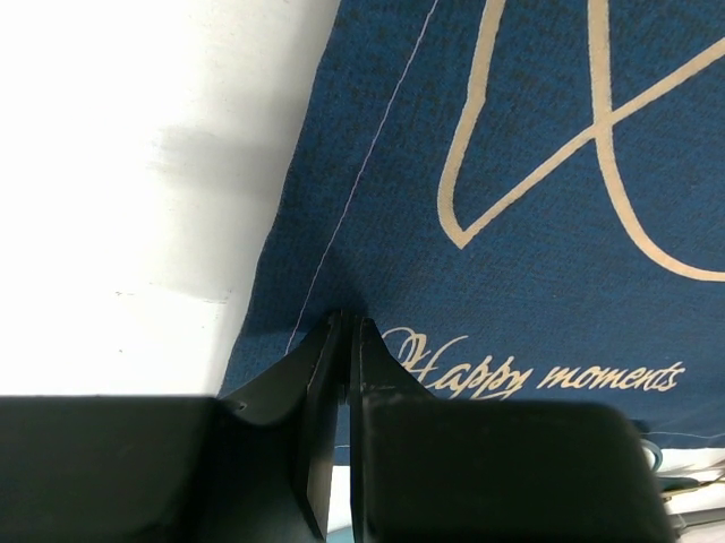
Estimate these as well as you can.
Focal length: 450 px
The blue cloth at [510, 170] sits 4.7 in from the camera.
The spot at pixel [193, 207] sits 4.3 in from the camera.
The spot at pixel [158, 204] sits 4.2 in from the camera.
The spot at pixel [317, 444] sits 3.5 in from the camera.
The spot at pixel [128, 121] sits 3.6 in from the camera.
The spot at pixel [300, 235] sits 4.7 in from the camera.
